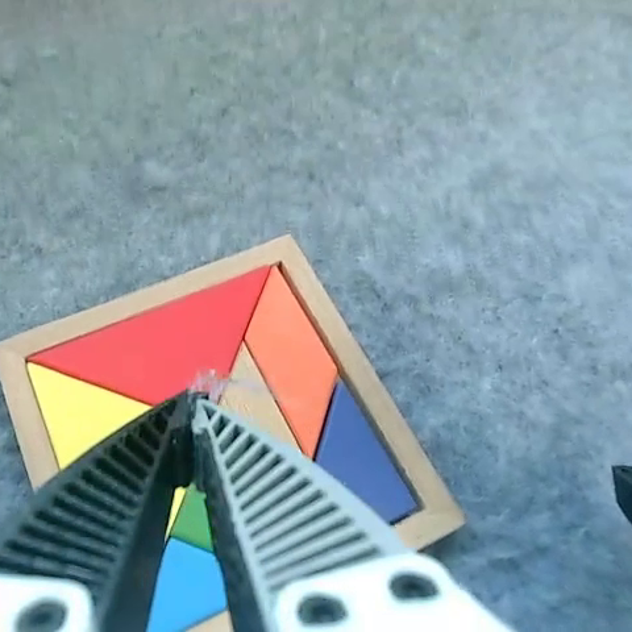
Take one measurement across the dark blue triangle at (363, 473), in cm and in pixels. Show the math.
Physical size ~ 4.0 cm
Endpoints: (327, 415), (394, 522)
Apparent size = sqrt((394 - 327)**2 + (522 - 415)**2) = 126 px
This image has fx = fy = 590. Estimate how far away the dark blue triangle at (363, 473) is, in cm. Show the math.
Depth = focal length * physical size / apparent size = 590 * 4.0 / 126 = 18.7 cm
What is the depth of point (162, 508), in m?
0.109
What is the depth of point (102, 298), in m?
0.238
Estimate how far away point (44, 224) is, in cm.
25.6
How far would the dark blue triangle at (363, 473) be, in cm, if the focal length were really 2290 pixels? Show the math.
Depth = focal length * physical size / apparent size = 2290 * 4.0 / 126 = 72.7 cm
